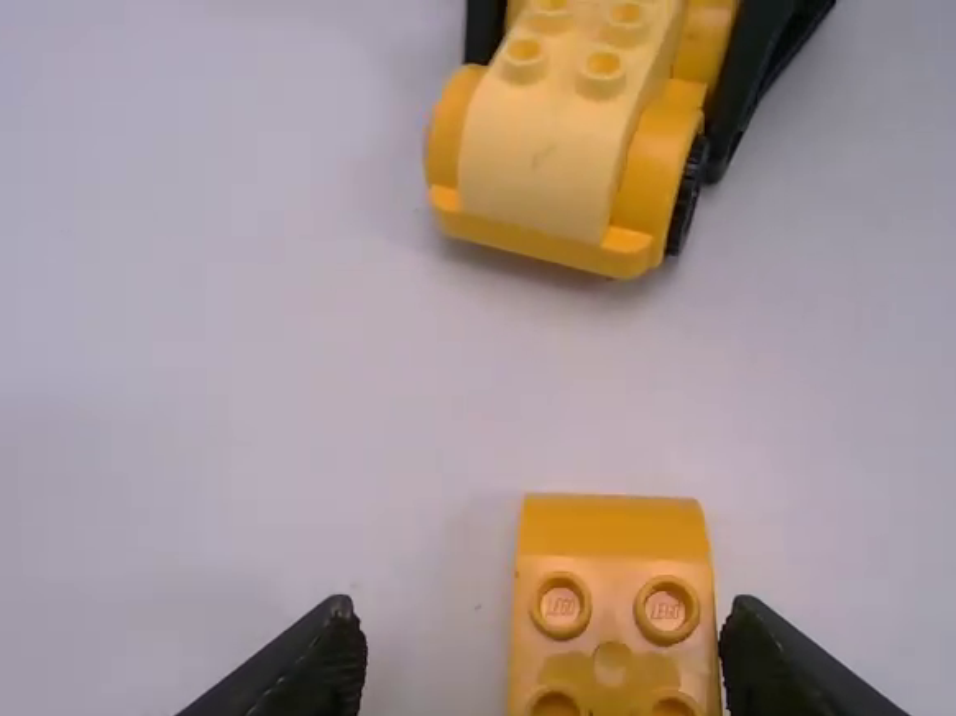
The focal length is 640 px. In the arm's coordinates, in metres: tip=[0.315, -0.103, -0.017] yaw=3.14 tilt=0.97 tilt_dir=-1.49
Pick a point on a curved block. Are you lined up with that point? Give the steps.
Curved block: pixel (611, 662)
Spot straight below the gripper: (539, 634)
Error right in the picture ≈ 0.011 m
Error up in the picture ≈ -0.004 m
Picture right, in the arm's axes = (cos(yaw), sin(yaw)) = (cos(3.14), sin(3.14)) = (-1.000, 0.002)
Picture up, in the arm's axes = (-sin(yaw), cos(yaw)) = (-0.002, -1.000)
Move = error right × picture right + error up × picture up = 0.011 × (-1.000, 0.002) + (-0.004) × (-0.002, -1.000) = (-0.011, 0.004) m
Goal = tip + move = (0.315, -0.103) + (-0.011, 0.004) = (0.304, -0.099) m
Length of the move = √((-0.011)² + 0.004²) = 0.012 m
Lined up (within 0.02 m)? 0.012 < 0.02, so yes
